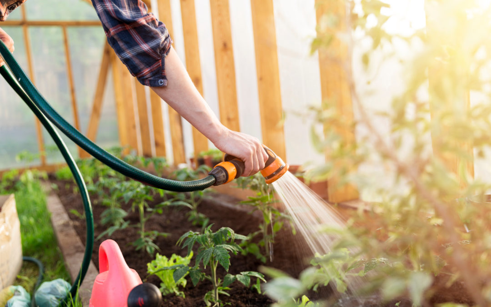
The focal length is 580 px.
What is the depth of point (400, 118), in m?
1.03
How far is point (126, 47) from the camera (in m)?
1.50
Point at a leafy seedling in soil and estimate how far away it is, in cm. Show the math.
Position in the image: (214, 257)
Opposite edges: (195, 232), (228, 294)
Span in pixels = √((228 - 195)² + (294 - 232)²) = 70 px
Actual span ≈ 20.0 cm
Depth = focal length · actual span / span in pixels = 580 · 20.0 / 70 = 165.7 cm
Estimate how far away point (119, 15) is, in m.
1.46
